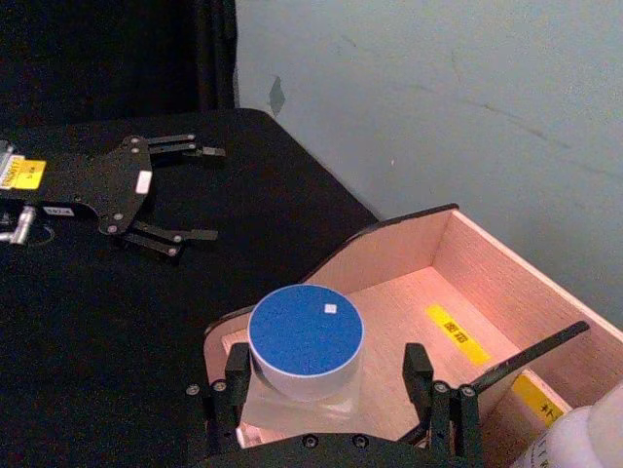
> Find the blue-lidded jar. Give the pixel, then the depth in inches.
(305, 340), 5.9 inches
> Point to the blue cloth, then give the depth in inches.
There isn't a blue cloth in this view.
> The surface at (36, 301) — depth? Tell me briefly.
Its depth is about 13.8 inches.
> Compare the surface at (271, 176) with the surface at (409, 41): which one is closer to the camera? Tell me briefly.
The closer one is the surface at (409, 41).
